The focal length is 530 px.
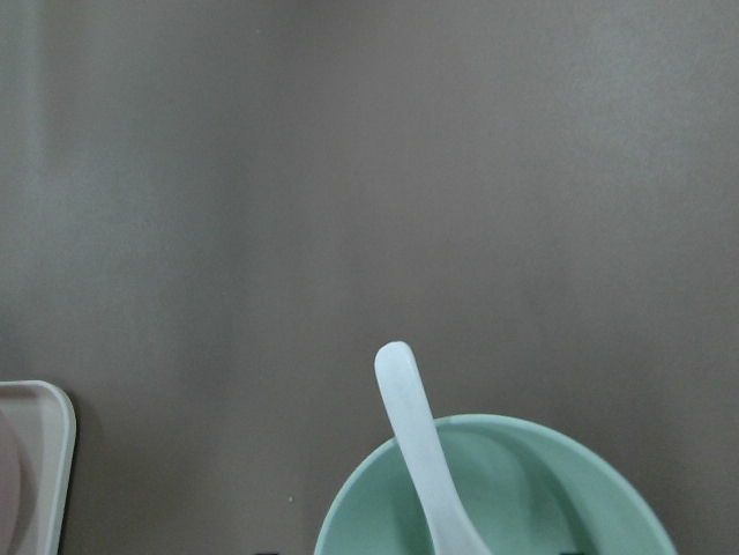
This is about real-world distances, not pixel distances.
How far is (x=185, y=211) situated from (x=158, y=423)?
135 mm

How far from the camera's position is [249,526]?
27.7cm

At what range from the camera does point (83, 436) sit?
323mm

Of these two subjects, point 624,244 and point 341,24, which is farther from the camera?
point 341,24

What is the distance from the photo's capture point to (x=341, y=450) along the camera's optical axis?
274 millimetres

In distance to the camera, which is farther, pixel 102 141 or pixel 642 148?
pixel 102 141

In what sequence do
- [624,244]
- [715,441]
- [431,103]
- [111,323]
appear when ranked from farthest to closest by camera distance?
[111,323]
[431,103]
[624,244]
[715,441]

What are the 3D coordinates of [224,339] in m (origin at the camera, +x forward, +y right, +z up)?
(0.315, -0.086, -0.037)

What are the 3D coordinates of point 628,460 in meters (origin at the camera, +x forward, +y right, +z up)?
(0.235, 0.114, -0.081)

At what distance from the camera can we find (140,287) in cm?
34.5

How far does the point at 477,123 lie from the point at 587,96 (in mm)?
60

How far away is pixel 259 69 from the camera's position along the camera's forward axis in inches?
14.53

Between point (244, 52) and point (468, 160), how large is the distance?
0.619 feet

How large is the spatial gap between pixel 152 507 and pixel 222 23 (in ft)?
1.081

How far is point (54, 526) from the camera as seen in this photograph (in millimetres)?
301

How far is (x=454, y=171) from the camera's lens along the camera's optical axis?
0.302 metres

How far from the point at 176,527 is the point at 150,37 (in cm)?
35.1

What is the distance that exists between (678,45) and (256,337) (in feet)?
0.919

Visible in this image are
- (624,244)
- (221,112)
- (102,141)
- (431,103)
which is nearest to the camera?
(624,244)

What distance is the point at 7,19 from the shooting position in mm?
483

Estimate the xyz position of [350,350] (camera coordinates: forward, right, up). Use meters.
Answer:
(0.289, -0.011, -0.041)

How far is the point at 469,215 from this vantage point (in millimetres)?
291

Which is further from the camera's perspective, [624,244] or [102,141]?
[102,141]
